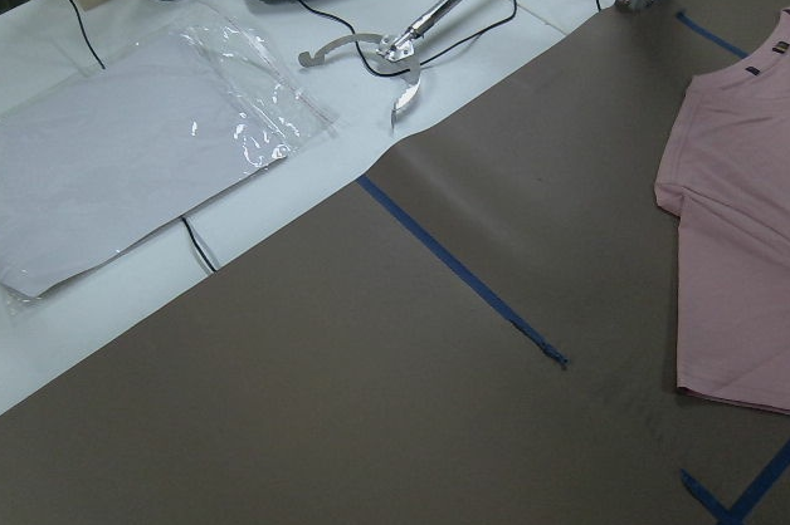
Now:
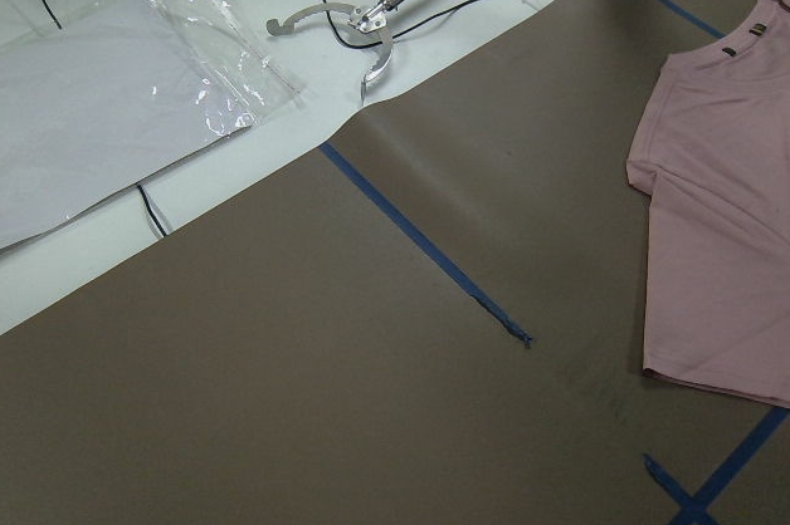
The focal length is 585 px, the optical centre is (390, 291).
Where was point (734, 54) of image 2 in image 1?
[757, 73]
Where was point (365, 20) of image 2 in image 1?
[393, 49]
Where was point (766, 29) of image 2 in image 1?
[789, 47]
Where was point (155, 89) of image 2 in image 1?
[195, 124]
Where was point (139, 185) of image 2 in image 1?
[183, 217]
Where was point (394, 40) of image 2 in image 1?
[421, 67]
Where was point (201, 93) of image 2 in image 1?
[239, 127]
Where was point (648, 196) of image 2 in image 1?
[677, 217]
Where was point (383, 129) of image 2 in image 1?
[417, 161]
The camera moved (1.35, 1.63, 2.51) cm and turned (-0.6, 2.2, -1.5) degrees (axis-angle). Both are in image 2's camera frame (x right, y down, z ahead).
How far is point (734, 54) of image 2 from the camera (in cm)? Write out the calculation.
In image 1: (757, 73)
Lens distortion: small
Corrected for the turn = (757, 73) rotated by (0.6, -2.2, 1.5) degrees = (733, 80)
Shift in y = 80 - 54 = 26 px
Pixels from centre = 80 - 291 = -211 px
Depth = (focal length * move down - pixels from centre * move ahead) / shift = (585 * 1.63 - (-211) * 2.51) / 26 = (953.55 - (-529.61)) / 26 = 1483.16 / 26 = 57.0 cm
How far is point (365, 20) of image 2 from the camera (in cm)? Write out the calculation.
In image 1: (393, 49)
Lens distortion: small
Corrected for the turn = (393, 49) rotated by (0.6, -2.2, 1.5) degrees = (377, 42)
Shift in y = 42 - 20 = 22 px
Pixels from centre = 42 - 291 = -249 px
Depth = (focal length * move down - pixels from centre * move ahead) / shift = (585 * 1.63 - (-249) * 2.51) / 22 = (953.55 - (-624.99)) / 22 = 1578.54 / 22 = 71.8 cm
